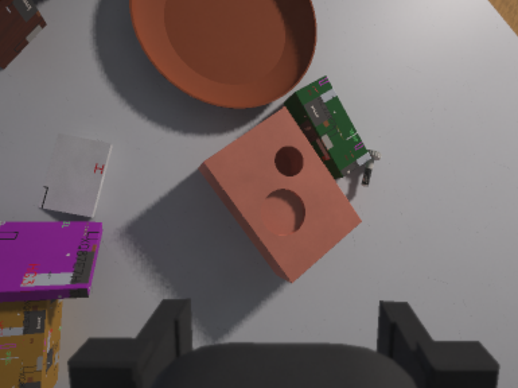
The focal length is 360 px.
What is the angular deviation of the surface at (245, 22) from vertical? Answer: 90°
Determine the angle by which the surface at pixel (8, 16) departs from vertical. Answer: 0°
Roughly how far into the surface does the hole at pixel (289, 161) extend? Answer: 38 mm
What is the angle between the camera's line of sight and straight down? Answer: 15°
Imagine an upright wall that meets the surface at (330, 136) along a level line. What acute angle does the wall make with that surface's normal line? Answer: 1°
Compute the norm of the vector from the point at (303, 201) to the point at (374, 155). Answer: 130 mm
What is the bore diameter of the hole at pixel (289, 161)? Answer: 33 mm
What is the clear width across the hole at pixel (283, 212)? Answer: 49 mm
